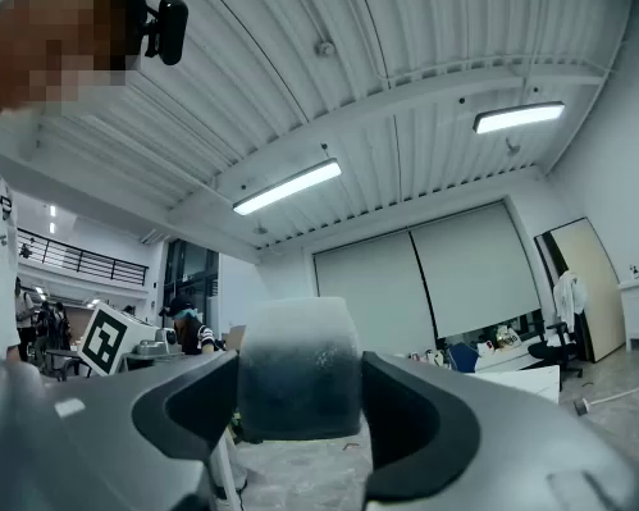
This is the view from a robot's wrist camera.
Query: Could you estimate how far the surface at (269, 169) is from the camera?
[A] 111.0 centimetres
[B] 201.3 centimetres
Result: [B]
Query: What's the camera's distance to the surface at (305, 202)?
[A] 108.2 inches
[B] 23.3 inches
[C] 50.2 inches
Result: [A]
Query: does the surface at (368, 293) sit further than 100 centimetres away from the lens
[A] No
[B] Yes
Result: [B]
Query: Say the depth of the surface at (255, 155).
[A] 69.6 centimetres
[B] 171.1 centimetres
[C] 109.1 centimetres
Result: [B]
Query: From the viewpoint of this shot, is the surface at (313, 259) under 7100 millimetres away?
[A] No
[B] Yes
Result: [B]
